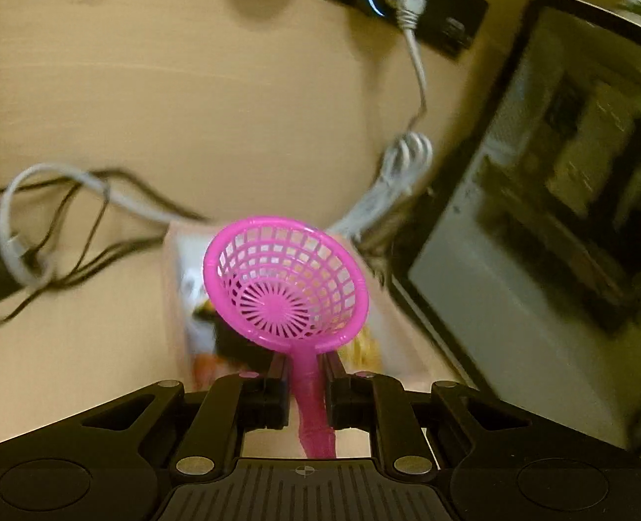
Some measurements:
<question>What's the z-distance of the pink open box at pixel (179, 279) from the camera?</question>
<answer>30.7 centimeters</answer>
<question>Is point (58, 113) nearer the camera than the pink plastic strainer at pixel (285, 283), or is it the reverse?</question>
<answer>The pink plastic strainer at pixel (285, 283)</answer>
<question>Between point (588, 245) and point (206, 160), which is at greater depth?</question>
<answer>Point (206, 160)</answer>
<question>Which one is more in the foreground, point (489, 229) or point (323, 444)?</question>
<answer>Point (323, 444)</answer>
